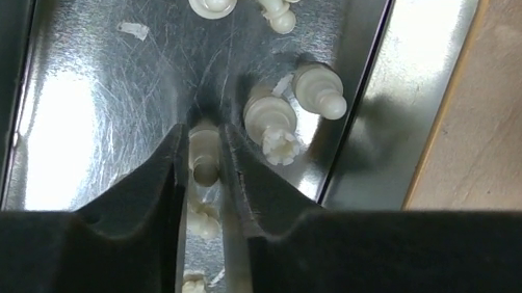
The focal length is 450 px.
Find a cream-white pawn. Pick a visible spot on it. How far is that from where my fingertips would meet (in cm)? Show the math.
Where the fingertips would meet: at (203, 133), depth ~ 15.0 cm
Cream-white pawn: at (317, 85), depth ~ 15.1 cm
Forward = object depth - fingertip depth = 15.1 - 15.0 = 0.1 cm
Right of the fingertips ~ 3.8 cm
Down from the fingertips ~ -1.6 cm
Total distance = sqrt(forward**2 + right**2 + down**2) = sqrt(0.1**2 + 3.8**2 + (-1.6)**2) = 4.1 cm
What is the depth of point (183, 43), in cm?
15.2
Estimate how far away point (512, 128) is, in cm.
17.2
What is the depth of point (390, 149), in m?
0.137
